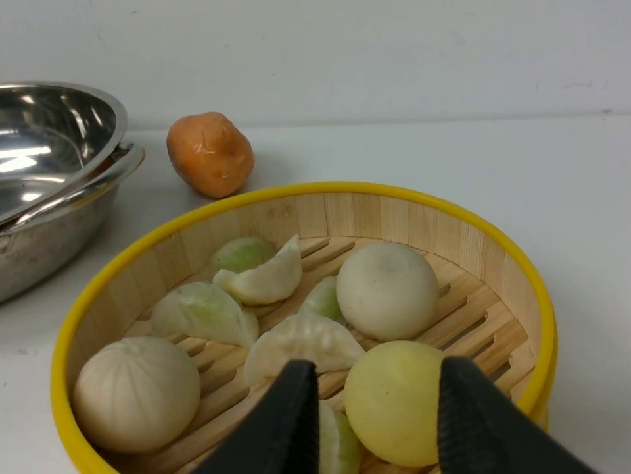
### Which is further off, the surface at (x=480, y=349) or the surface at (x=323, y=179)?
The surface at (x=323, y=179).

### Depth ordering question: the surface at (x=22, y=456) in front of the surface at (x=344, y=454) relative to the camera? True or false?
False.

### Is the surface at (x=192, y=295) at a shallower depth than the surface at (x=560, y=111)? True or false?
True.

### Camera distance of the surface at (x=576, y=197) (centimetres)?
About 43.4 cm.

